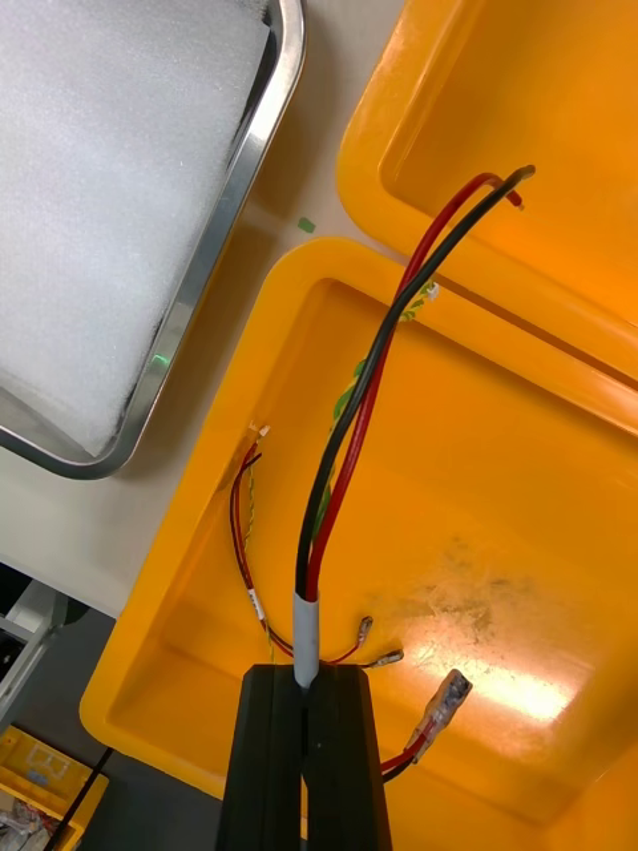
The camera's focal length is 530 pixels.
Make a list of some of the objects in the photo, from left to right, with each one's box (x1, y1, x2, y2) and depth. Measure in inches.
white foam sheet: [0, 0, 267, 455], 9.3 in
metal tray: [0, 0, 306, 479], 10.9 in
yellow plastic bin: [0, 726, 108, 851], 60.8 in
yellow plastic tray: [81, 239, 638, 851], 11.4 in
yellow plastic tray: [338, 0, 638, 358], 8.7 in

